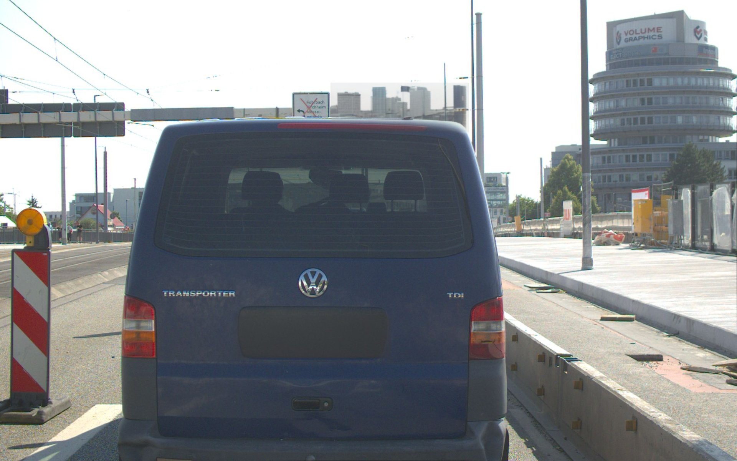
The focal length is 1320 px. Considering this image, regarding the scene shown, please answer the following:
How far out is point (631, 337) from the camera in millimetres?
16312

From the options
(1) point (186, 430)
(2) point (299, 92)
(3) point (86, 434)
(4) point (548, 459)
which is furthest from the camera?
(2) point (299, 92)

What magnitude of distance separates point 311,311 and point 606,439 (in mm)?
2520

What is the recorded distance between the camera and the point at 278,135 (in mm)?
5889

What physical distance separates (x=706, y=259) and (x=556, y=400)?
72.8ft

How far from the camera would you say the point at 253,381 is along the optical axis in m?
5.79

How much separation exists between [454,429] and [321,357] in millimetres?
665

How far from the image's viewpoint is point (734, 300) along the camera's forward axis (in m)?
18.7

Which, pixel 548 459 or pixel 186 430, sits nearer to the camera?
pixel 186 430

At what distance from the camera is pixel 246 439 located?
5806mm

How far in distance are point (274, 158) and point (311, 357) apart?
0.88 m

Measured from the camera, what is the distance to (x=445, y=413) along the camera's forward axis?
19.0ft

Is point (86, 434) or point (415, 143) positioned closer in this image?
point (415, 143)

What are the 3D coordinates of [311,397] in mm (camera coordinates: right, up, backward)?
(-240, -743, -5739)

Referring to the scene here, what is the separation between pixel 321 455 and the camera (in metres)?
5.76

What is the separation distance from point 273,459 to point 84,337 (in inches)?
389

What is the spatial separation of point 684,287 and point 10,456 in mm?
15730

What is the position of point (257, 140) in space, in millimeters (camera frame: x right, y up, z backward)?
(-488, 379, -5907)

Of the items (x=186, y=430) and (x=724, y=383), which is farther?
(x=724, y=383)

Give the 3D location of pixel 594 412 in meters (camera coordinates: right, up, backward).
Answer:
(1.37, -1.11, -7.90)

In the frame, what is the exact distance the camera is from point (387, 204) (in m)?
5.84

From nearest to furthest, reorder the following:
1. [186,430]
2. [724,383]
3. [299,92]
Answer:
[186,430]
[724,383]
[299,92]

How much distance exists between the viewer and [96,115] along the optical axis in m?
77.4
